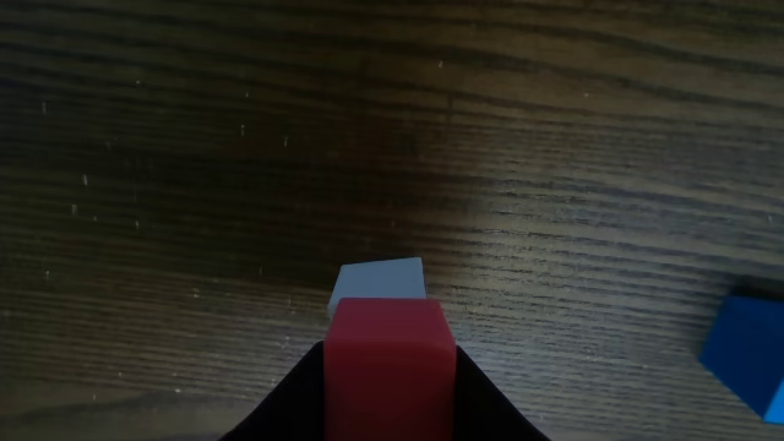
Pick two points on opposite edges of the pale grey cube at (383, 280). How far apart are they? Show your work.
Physical size ≈ 2.7 cm
Endpoints: (334, 291), (423, 273)
Size in pixels = √((423 - 334)² + (291 - 273)²) = 91 px
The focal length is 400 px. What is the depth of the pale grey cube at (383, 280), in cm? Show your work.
Depth = focal length × physical size / size in pixels = 400 × 2.7 / 91 = 11.9 cm
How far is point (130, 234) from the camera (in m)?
0.130
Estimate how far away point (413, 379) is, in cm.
7.9
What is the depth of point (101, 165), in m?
0.123
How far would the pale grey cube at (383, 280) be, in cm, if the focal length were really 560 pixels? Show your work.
Depth = focal length × physical size / size in pixels = 560 × 2.7 / 91 = 16.6 cm
